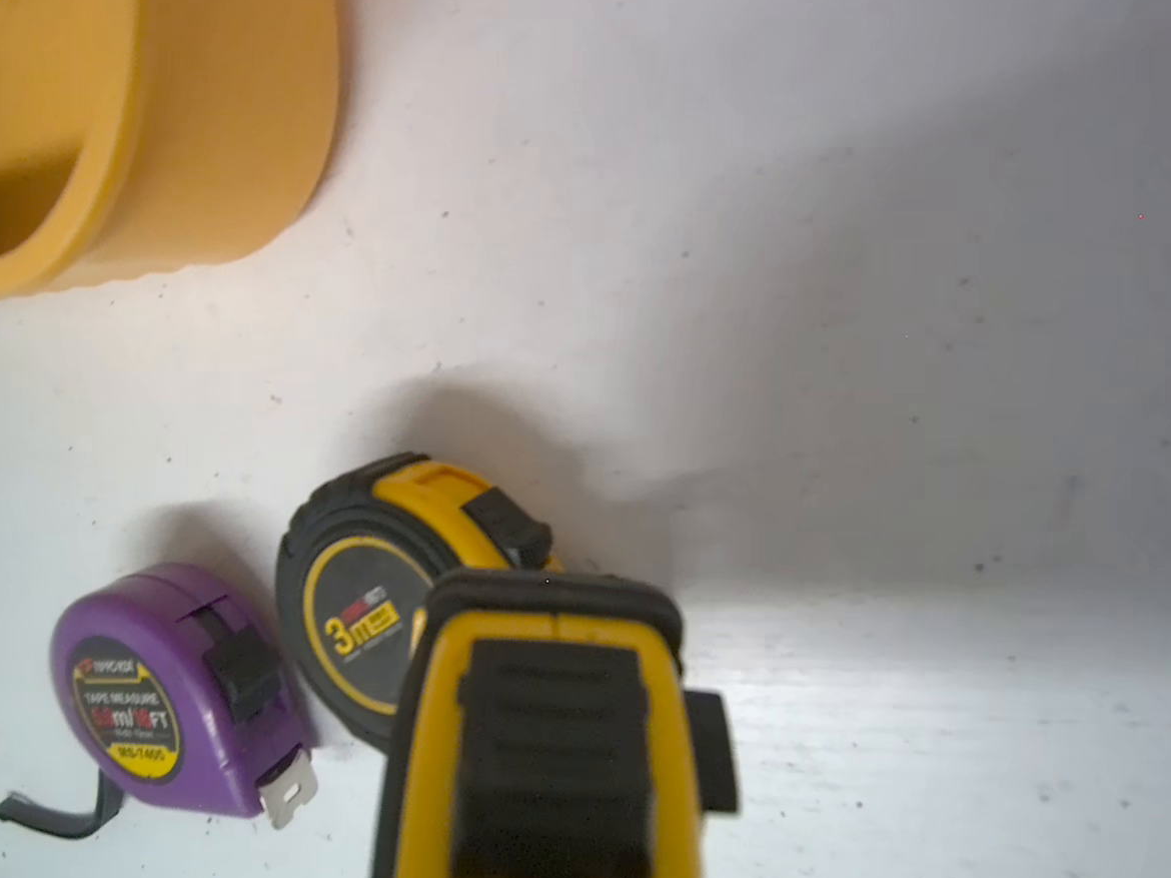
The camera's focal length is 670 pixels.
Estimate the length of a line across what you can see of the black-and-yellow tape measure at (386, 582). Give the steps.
Actual span ≈ 5.9 cm
Edges: (301, 671), (485, 479)
Apparent span = √((485 − 301)² + (671 − 479)²) = 266 px
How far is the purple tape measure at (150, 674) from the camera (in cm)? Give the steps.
Actual span ≈ 6.5 cm
Edges: (146, 569), (155, 804)
Apparent span = √((155 − 146)² + (804 − 569)²) = 235 px
Depth = focal length × actual span / apparent span = 670 × 6.5 / 235 = 18.5 cm
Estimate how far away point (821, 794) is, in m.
0.147
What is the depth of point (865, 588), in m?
0.135
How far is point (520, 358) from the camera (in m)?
0.153
